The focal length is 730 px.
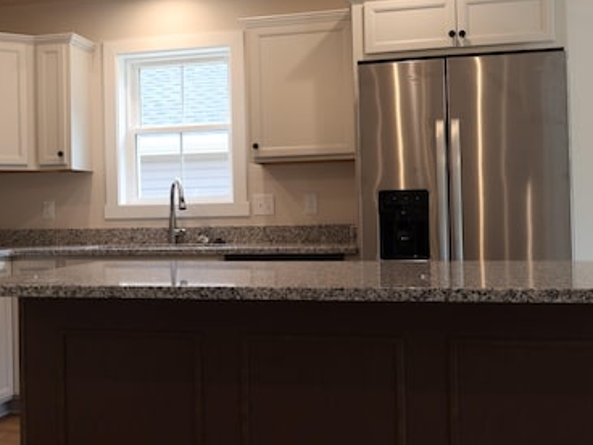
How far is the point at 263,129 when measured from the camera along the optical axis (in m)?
4.11

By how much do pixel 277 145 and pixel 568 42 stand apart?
169 cm

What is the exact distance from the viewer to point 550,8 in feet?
12.0

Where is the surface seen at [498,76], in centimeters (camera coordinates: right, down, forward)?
(97, -71, 363)

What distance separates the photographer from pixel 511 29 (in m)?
3.69

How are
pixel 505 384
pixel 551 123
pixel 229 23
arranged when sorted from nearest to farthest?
pixel 505 384 < pixel 551 123 < pixel 229 23

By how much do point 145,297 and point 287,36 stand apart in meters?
2.65

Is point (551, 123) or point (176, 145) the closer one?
point (551, 123)

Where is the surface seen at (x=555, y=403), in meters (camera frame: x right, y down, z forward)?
(0.63, 0.45, 1.90)

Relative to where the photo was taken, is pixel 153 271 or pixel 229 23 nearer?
pixel 153 271

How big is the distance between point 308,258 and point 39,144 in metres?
1.81

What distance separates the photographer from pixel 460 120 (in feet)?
11.9

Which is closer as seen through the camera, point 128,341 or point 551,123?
point 128,341

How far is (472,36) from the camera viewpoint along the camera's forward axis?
12.2ft

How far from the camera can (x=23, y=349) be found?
2.04 m

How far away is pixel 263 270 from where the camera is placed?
220cm

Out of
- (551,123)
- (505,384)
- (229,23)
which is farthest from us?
(229,23)

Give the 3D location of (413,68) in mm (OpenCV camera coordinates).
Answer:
(576, -767, 3680)

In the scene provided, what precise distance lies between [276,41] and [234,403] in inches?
103

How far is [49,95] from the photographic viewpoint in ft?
14.1

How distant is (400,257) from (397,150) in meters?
0.53

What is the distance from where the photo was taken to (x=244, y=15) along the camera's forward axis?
4440mm

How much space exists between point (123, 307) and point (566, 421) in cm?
118
